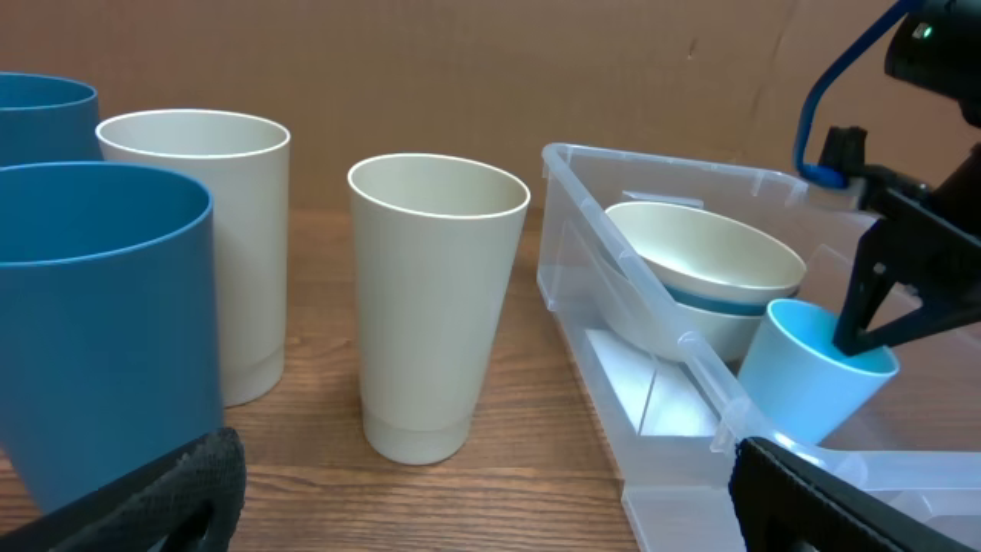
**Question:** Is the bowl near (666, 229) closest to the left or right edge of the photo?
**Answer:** right

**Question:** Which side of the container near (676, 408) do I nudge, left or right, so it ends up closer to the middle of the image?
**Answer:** right

